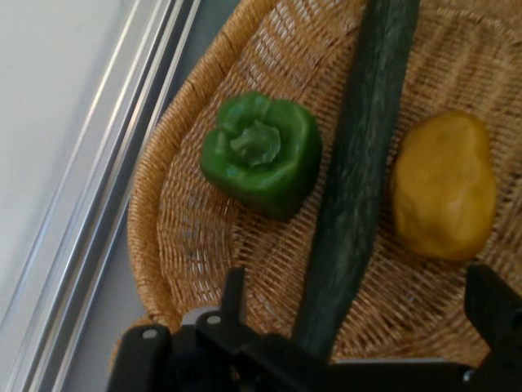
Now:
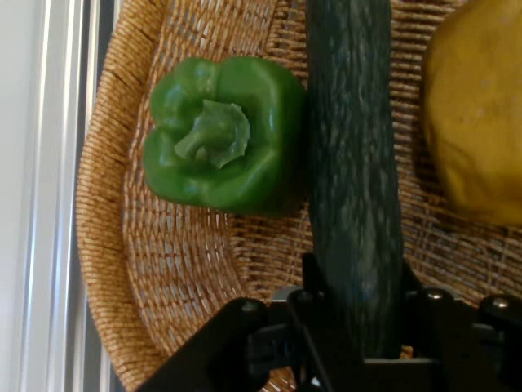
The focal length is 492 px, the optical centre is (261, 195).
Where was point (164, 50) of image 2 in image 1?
[228, 81]
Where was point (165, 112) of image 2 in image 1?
[226, 119]
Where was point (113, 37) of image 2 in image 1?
[200, 62]
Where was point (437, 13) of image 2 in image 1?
[417, 116]
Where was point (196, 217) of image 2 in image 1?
[210, 204]
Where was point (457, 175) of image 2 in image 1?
[402, 212]
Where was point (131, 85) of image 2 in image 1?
[200, 97]
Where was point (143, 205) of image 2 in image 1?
[179, 181]
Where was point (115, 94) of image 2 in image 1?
[188, 99]
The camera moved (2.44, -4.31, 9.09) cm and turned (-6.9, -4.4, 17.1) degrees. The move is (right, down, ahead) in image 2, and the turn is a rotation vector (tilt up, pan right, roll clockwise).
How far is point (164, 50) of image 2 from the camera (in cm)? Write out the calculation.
In image 1: (228, 81)
Lens distortion: small
With the camera's turn undone = (228, 81) rotated by (6.9, 4.4, -17.1) degrees = (223, 28)
Parallax in x = 223 - 164 = 59 px
Pixels from centre = 223 - 261 = -38 px
Depth = (focal length * move right - pixels from centre * move ahead) / parallax = (492 * 2.44 - (-38) * 9.09) / 59 = (1200.48 - (-345.42)) / 59 = 1545.9 / 59 = 26.2 cm
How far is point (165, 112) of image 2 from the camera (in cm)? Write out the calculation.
In image 1: (226, 119)
Lens distortion: small
With the camera's turn undone = (226, 119) rotated by (6.9, 4.4, -17.1) degrees = (233, 67)
Parallax in x = 233 - 165 = 68 px
Pixels from centre = 233 - 261 = -28 px
Depth = (focal length * move right - pixels from centre * move ahead) / parallax = (492 * 2.44 - (-28) * 9.09) / 68 = (1200.48 - (-254.52)) / 68 = 1455 / 68 = 21.4 cm
